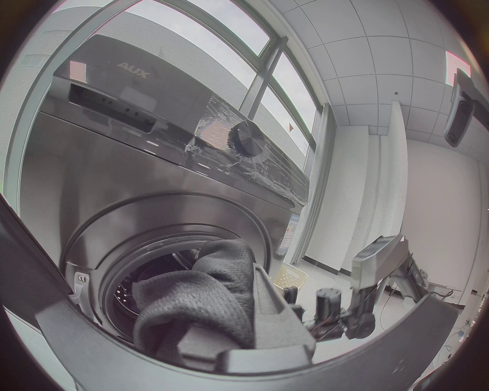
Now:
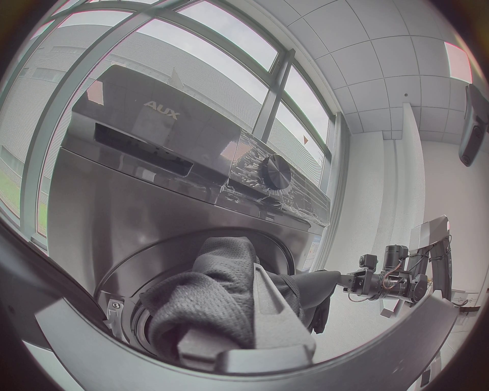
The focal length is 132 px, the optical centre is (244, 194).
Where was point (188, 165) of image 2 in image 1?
[155, 123]
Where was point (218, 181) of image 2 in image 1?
[186, 140]
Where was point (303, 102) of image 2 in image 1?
[291, 90]
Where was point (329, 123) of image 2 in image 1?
[316, 113]
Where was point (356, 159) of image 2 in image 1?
[340, 151]
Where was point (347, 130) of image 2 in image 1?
[333, 122]
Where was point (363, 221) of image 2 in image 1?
[344, 210]
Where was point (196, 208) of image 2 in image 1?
[162, 167]
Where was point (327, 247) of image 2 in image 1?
[308, 234]
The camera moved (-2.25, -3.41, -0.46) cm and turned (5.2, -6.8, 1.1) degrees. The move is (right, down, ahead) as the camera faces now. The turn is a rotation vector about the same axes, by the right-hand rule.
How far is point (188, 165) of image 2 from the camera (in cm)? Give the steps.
In image 1: (155, 123)
Lens distortion: too large to triangulate
Estimated depth ≈ 14.4 cm
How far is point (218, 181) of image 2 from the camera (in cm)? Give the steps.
In image 1: (186, 140)
Lens distortion: too large to triangulate
Estimated depth ≈ 16.6 cm
